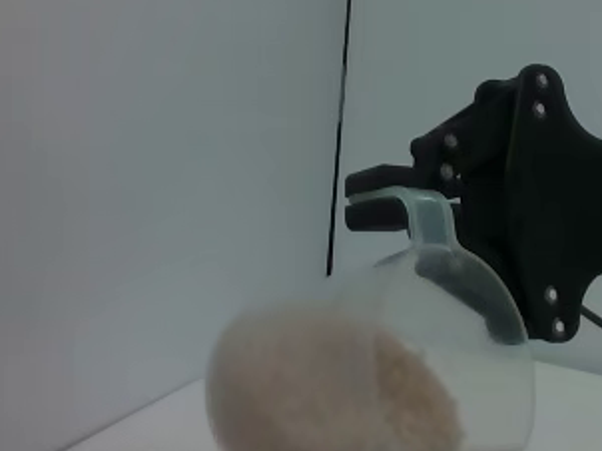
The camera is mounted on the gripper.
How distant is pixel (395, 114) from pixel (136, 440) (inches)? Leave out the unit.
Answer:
13.2
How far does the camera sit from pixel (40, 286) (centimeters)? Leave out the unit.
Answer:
64.8
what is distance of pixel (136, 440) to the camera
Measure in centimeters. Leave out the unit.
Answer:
71.4
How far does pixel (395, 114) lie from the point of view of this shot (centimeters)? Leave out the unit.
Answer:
91.6
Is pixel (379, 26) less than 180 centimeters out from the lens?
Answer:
yes
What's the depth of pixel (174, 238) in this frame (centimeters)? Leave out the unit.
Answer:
75.6
